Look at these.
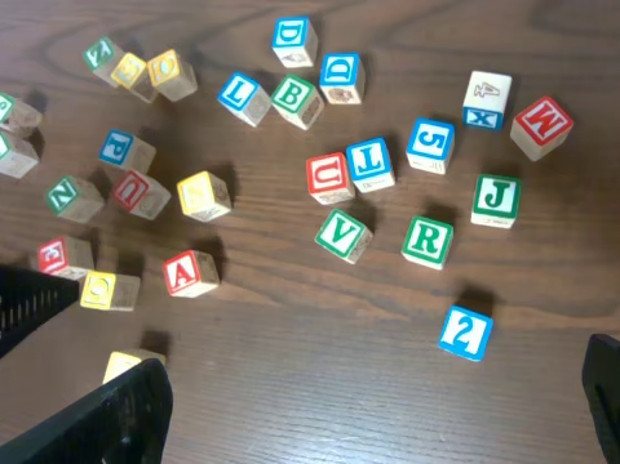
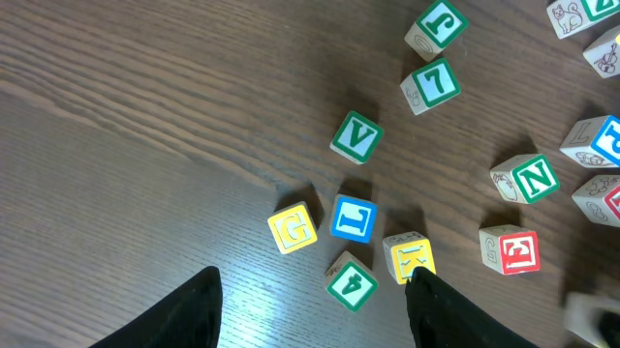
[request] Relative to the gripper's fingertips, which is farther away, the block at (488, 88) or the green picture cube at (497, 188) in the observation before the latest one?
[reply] the block
